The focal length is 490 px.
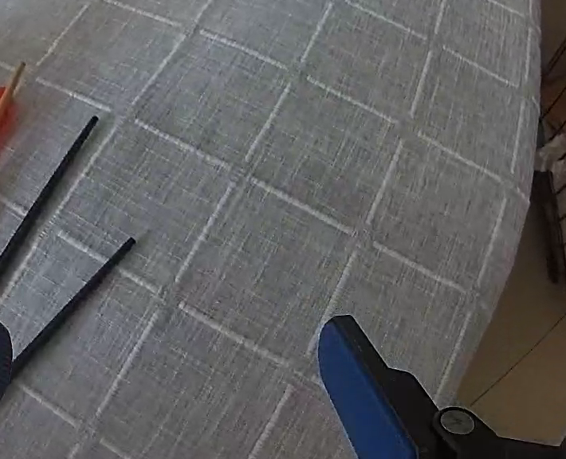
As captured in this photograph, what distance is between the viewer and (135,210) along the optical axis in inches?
9.11

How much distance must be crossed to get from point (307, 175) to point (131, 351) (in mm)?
122

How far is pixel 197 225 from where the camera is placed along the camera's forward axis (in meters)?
0.234

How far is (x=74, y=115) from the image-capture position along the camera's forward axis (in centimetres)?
24.4

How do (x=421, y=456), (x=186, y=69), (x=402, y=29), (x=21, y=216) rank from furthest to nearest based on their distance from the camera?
(x=402, y=29)
(x=186, y=69)
(x=21, y=216)
(x=421, y=456)

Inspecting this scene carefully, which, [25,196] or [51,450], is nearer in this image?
[51,450]

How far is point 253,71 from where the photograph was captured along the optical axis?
26.7cm

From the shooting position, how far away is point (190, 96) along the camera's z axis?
0.257 metres

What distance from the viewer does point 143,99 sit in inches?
9.94

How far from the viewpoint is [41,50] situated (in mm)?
256

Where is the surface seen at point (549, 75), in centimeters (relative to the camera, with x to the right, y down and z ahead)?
(31.9, -16.5, 49.0)

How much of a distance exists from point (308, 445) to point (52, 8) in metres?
0.294

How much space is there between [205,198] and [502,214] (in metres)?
0.166

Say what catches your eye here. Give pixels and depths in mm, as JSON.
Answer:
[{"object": "grey checked tablecloth", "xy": [245, 114], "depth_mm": 258}]

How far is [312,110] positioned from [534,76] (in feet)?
0.553

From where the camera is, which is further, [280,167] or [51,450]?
[280,167]

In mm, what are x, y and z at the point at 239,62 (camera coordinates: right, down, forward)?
(-22, -94, 267)

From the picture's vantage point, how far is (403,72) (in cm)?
28.1
